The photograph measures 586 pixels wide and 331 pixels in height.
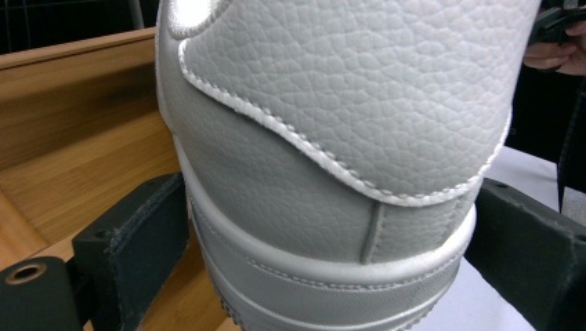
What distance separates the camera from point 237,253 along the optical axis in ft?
0.209

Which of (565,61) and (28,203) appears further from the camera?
(565,61)

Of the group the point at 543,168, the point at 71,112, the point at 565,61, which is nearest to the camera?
the point at 71,112

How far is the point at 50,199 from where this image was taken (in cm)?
12.8

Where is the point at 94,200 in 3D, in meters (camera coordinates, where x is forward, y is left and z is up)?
(0.132, 0.088, -0.015)

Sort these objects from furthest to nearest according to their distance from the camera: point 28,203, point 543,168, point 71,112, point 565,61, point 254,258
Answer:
point 543,168 → point 565,61 → point 71,112 → point 28,203 → point 254,258

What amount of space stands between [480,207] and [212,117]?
76 millimetres

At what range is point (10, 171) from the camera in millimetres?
136

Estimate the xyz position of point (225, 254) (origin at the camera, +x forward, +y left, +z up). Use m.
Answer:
(0.067, 0.015, -0.020)

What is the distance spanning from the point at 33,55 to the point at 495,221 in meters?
0.307

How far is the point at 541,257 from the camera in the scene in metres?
0.068

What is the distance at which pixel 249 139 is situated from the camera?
0.050 m

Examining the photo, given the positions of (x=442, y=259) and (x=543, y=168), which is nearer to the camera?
(x=442, y=259)

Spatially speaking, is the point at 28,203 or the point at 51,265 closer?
the point at 51,265

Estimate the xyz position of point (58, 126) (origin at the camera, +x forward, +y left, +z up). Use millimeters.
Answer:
(167, 132, 22)

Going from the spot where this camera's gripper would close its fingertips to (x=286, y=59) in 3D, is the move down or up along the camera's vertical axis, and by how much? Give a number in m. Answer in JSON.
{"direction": "up", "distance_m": 0.023}

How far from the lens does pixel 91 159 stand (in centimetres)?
14.9

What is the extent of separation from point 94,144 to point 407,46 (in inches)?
6.61

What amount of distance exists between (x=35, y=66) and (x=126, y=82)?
7.1 centimetres

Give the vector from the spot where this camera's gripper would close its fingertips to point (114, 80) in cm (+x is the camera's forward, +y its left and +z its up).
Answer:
(10.1, 13.9, 6.9)

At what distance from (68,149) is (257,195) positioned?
0.146 meters

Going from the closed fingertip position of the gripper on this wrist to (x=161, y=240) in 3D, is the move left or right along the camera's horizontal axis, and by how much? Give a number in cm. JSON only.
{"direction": "left", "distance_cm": 4.3}

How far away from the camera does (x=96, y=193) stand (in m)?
0.134

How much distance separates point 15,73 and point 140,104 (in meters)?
0.100

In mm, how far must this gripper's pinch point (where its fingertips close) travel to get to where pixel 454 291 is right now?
291

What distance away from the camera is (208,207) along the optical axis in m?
0.065

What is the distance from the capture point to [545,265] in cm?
6.7
